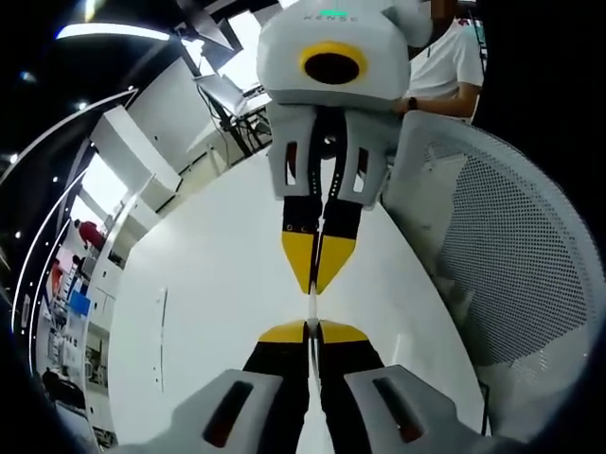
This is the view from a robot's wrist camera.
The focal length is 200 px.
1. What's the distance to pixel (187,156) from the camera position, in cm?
About 405.7 centimetres.
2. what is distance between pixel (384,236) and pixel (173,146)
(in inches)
I get 205.9 inches.
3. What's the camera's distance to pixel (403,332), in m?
0.201 metres.
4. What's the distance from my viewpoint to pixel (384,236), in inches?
Close to 11.6 inches.
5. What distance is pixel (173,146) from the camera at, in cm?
Depth: 374.8 centimetres.
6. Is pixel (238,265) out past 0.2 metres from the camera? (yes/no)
yes
